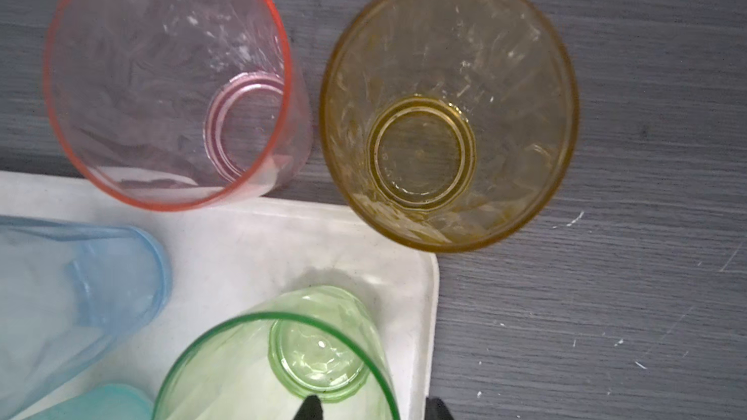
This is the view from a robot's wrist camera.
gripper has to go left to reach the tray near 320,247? yes
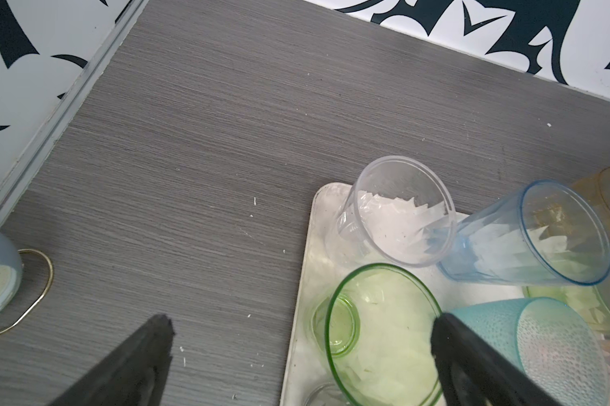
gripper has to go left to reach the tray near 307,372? no
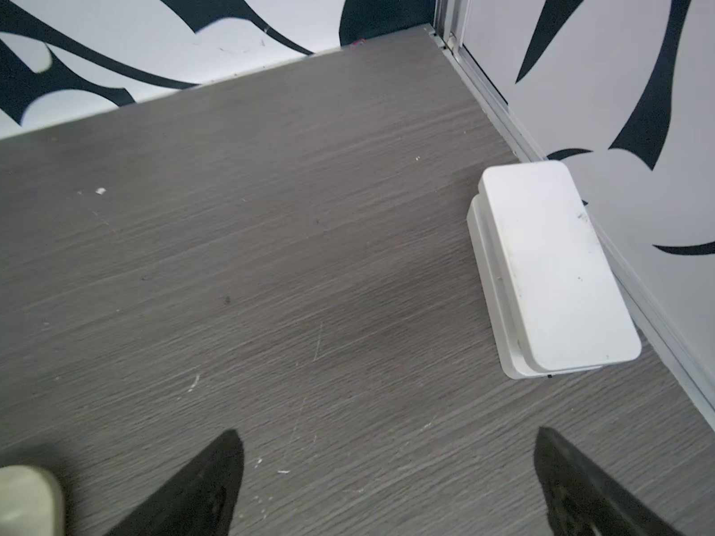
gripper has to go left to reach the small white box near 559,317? no
